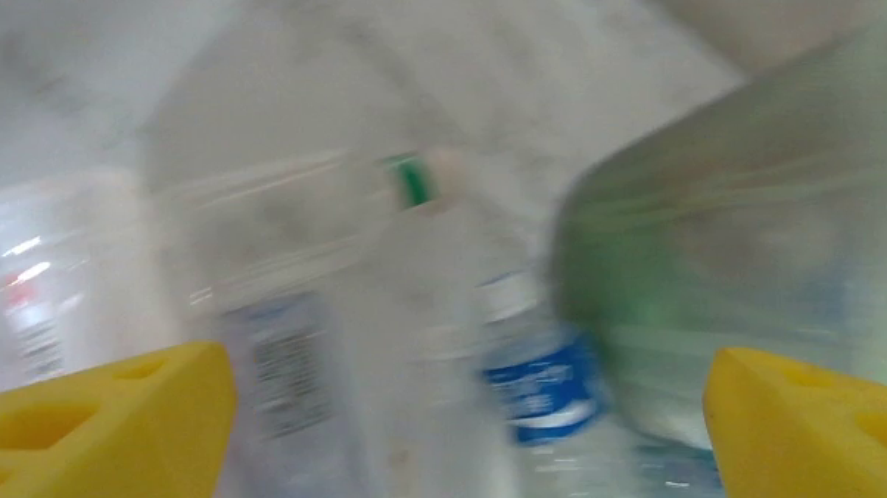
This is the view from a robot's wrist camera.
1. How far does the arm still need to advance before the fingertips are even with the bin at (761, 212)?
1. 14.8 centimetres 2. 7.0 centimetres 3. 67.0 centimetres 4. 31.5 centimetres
1
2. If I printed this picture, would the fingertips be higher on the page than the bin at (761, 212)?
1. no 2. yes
1
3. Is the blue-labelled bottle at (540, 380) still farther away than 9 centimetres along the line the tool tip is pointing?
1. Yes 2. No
1
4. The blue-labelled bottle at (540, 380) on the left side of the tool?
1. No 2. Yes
1
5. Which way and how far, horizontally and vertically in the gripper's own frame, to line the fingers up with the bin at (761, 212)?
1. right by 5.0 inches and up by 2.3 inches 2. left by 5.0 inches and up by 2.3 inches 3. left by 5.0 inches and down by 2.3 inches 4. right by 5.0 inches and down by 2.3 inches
4
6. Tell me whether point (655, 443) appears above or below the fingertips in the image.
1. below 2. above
1
